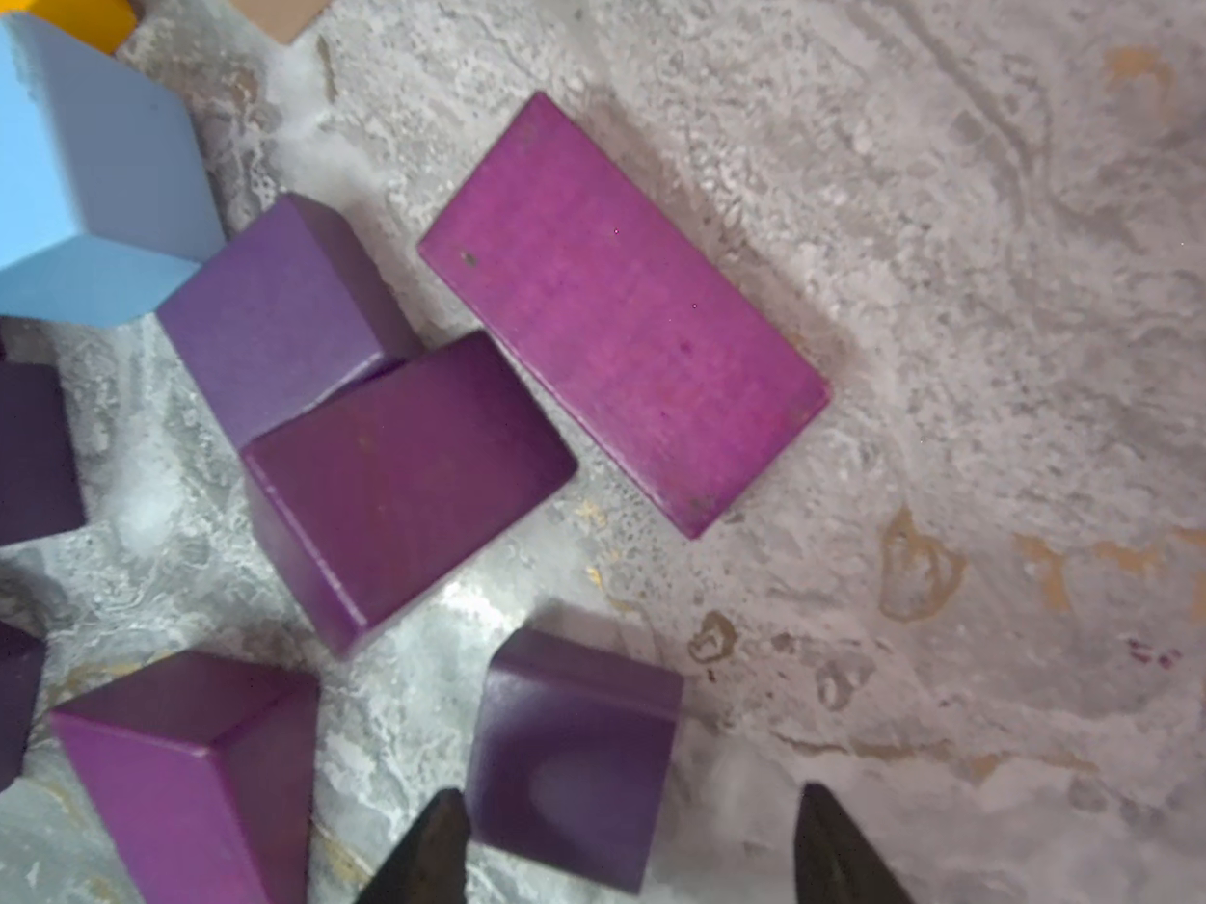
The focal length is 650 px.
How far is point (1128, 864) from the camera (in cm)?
10.3
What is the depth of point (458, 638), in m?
0.118
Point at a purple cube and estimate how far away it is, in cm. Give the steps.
Pixel: (575, 757)
Edge pixels: (474, 733), (666, 781)
Apparent span = sqrt((666 - 474)^2 + (781 - 733)^2) = 198 px
Real span ≈ 3.1 cm
Distance from the camera = focal length * real span / apparent span = 650 * 3.1 / 198 = 10.2 cm
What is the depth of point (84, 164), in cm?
9.2
